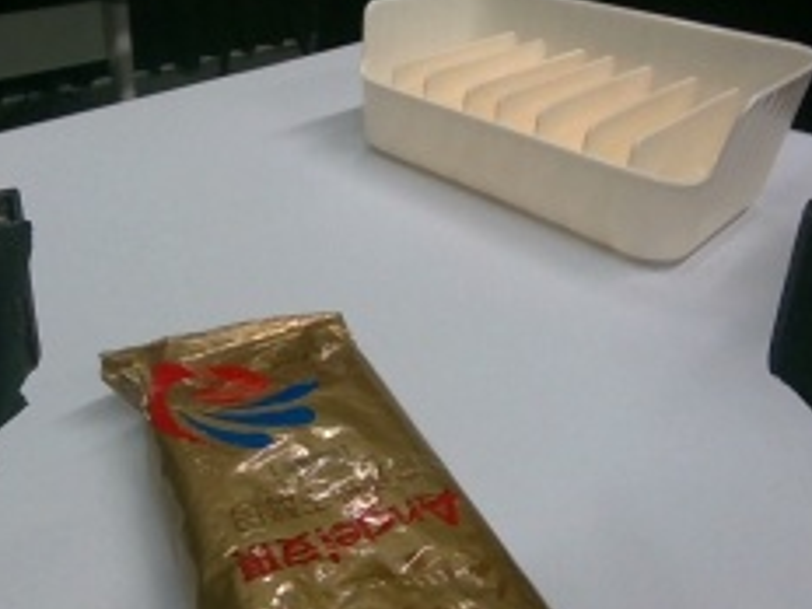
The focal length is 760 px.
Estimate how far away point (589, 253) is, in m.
0.388
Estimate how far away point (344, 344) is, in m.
0.288
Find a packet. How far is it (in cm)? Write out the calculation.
Pixel: (327, 474)
Opposite edges: (186, 543), (425, 443)
Size in the image = √((425 - 186)² + (543 - 443)²) = 259 px
True size ≈ 7.8 cm
Depth = focal length × true size / size in the image = 760 × 7.8 / 259 = 22.9 cm
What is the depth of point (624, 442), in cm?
27.2
